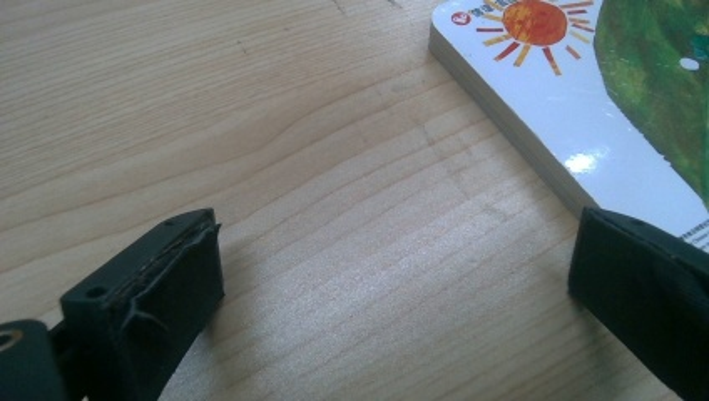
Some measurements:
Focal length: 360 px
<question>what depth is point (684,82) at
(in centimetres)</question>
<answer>Around 11.1 cm.</answer>
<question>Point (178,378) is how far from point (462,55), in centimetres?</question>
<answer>I'd say 12.6 cm.</answer>
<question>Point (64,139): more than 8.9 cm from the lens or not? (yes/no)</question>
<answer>Yes.</answer>
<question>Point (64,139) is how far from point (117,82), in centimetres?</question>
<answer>Just about 2.7 cm.</answer>
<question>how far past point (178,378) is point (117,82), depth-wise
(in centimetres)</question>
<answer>4.3 cm, approximately.</answer>
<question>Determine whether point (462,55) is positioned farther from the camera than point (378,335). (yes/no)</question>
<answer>Yes.</answer>
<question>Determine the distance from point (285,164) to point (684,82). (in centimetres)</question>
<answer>About 12.6 cm, straight-line.</answer>
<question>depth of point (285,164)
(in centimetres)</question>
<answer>About 11.6 cm from the camera.</answer>
